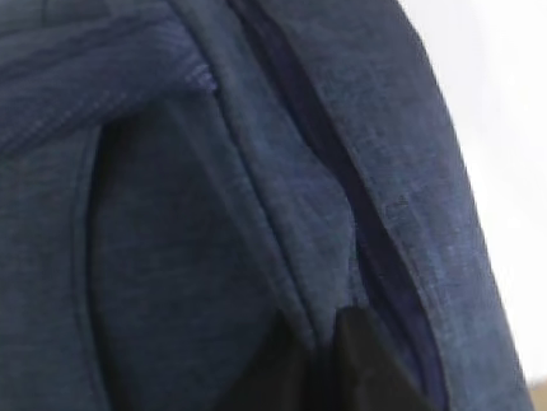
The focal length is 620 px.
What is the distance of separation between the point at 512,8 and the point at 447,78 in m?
0.103

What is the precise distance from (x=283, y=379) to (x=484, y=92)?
44.2 cm

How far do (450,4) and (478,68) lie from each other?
0.056 meters

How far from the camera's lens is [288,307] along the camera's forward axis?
4.11 inches

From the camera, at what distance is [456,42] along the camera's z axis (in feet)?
1.588

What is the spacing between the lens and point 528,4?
0.522 m

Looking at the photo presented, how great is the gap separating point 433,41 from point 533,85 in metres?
0.099

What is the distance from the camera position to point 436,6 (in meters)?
0.485

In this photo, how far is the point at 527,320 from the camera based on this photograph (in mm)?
454

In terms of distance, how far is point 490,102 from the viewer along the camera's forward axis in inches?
19.06

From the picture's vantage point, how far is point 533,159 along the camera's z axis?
0.488 meters

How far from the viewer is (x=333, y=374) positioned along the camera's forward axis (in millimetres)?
94

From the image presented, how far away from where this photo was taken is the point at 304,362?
96 millimetres

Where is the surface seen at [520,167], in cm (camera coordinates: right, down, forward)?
(19.4, -3.0, 48.1)

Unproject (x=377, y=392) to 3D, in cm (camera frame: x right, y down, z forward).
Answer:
(1.4, 2.6, 8.6)

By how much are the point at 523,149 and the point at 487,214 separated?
0.069m

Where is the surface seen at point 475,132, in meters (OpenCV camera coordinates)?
(0.155, -0.056, 0.473)
